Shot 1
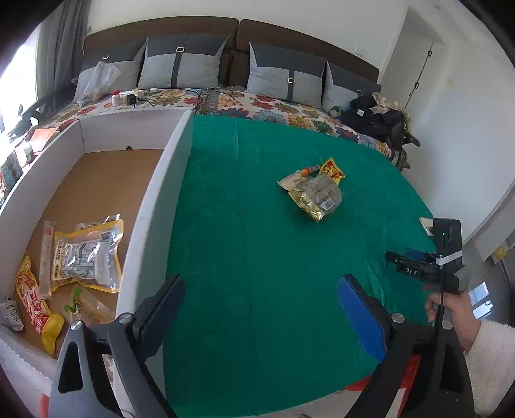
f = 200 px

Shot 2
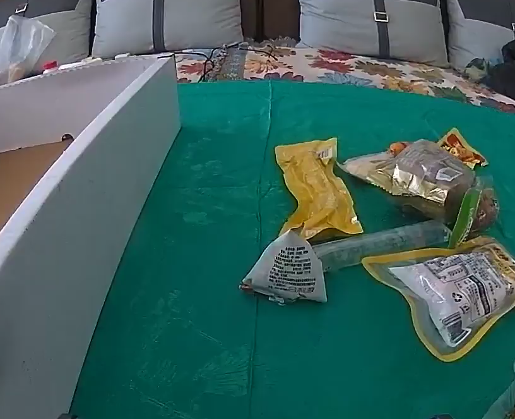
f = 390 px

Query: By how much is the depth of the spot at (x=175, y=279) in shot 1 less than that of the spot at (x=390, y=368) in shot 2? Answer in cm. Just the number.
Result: 10.8
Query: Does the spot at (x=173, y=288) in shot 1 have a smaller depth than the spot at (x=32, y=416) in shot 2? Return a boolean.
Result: True
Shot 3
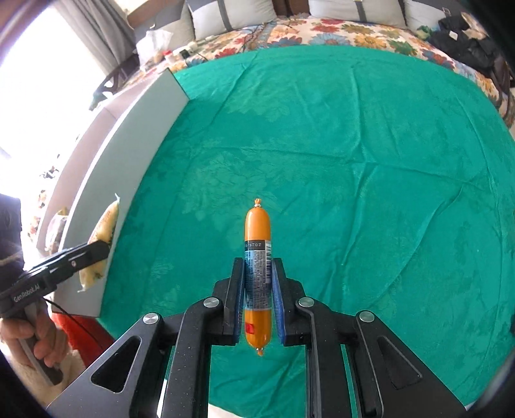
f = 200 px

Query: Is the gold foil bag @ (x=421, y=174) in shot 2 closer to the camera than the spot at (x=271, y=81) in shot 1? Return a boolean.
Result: True
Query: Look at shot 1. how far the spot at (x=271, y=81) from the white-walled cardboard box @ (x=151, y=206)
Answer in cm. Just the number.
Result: 129.8
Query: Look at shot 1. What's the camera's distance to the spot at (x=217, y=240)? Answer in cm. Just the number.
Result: 28.8
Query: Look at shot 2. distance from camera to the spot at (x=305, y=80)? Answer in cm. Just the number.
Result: 95.5
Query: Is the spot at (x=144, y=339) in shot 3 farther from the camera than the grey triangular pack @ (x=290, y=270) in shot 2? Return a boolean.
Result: False
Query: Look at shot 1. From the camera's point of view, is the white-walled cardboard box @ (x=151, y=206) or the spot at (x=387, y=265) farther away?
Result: spot at (x=387, y=265)
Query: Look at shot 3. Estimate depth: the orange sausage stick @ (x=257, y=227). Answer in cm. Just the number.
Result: 10.7
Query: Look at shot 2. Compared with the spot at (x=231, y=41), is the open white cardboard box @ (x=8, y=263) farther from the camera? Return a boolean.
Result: False
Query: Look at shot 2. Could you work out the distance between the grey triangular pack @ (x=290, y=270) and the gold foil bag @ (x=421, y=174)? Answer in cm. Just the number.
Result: 14.9
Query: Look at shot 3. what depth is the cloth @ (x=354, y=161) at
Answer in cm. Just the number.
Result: 19.0
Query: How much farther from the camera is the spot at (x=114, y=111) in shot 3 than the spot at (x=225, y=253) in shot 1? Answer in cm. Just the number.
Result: 14.3
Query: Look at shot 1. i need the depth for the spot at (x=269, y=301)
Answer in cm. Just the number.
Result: 24.4
